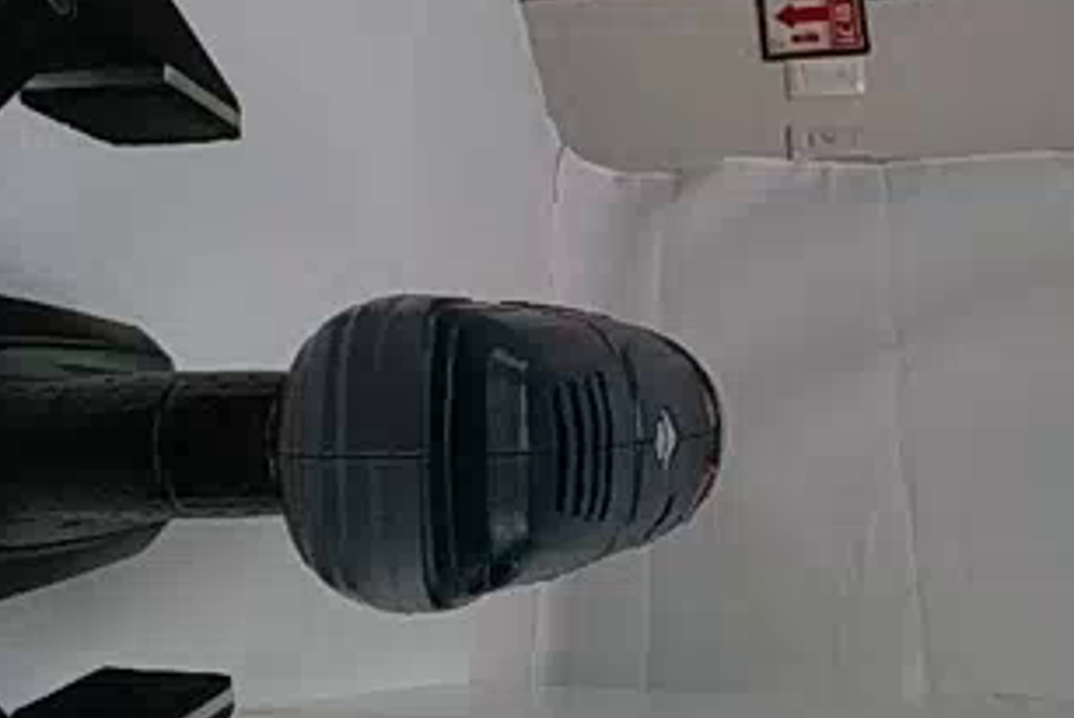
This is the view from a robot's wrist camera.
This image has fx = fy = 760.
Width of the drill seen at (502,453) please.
About 3.9 cm.
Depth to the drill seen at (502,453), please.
About 9.3 cm.
